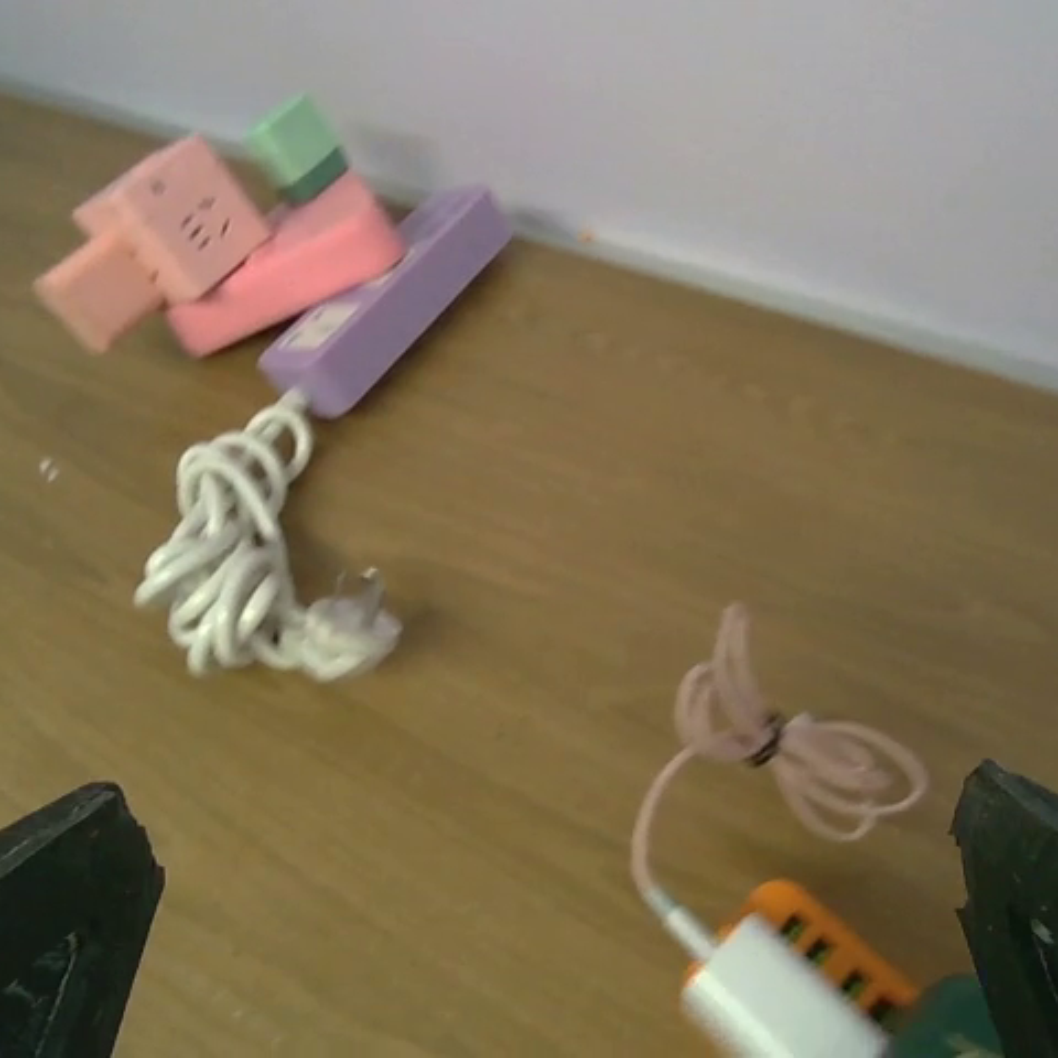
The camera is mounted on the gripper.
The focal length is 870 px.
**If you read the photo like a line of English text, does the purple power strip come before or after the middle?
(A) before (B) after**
(A)

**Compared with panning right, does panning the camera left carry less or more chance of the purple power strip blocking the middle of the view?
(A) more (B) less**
(A)

